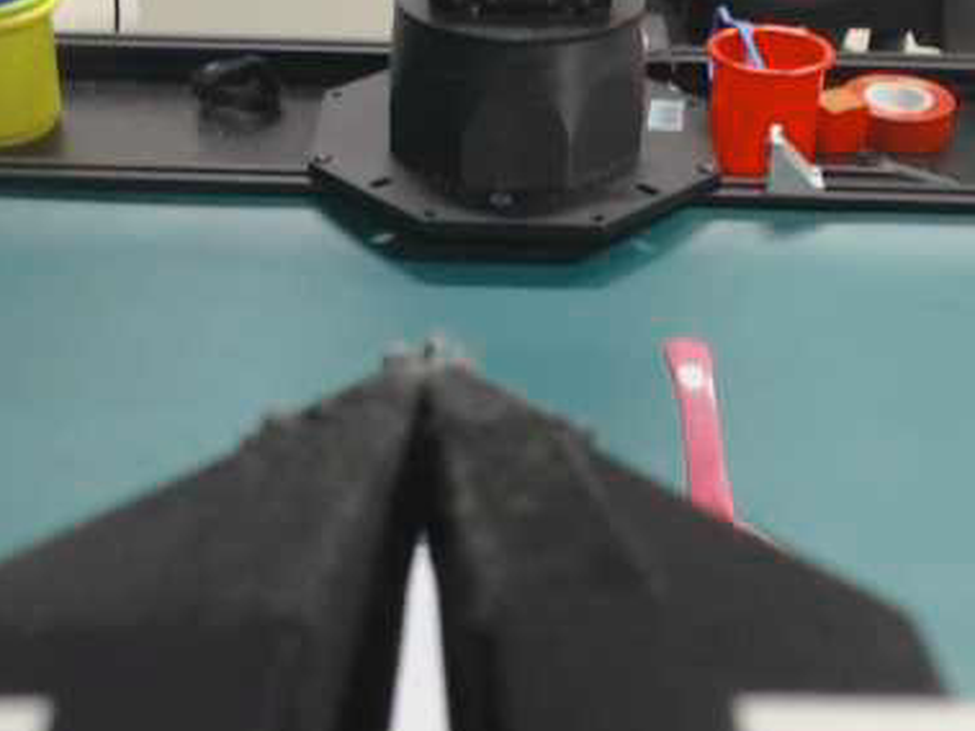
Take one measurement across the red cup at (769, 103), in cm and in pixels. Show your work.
Actual size ≈ 5.4 cm
Edges: (711, 98), (818, 108)
Size in the image = √((818 − 711)² + (108 − 98)²) = 107 px
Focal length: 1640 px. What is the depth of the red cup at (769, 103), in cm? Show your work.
Depth = focal length × actual size / size in the image = 1640 × 5.4 / 107 = 82.8 cm
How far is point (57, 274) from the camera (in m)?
0.735
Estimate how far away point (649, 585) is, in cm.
7.3
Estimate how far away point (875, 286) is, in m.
0.732
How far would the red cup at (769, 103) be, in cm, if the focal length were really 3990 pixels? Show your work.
Depth = focal length × actual size / size in the image = 3990 × 5.4 / 107 = 201.4 cm
